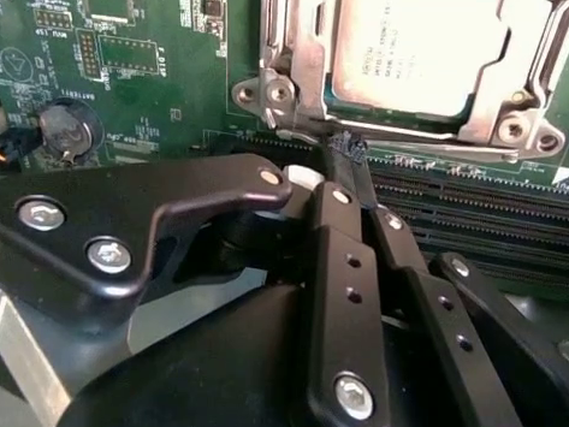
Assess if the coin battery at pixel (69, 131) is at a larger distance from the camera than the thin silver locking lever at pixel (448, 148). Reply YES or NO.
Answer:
YES
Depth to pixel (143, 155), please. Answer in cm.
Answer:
17.8cm
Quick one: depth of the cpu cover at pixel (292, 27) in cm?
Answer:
13.1cm
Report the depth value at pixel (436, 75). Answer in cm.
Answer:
12.8cm
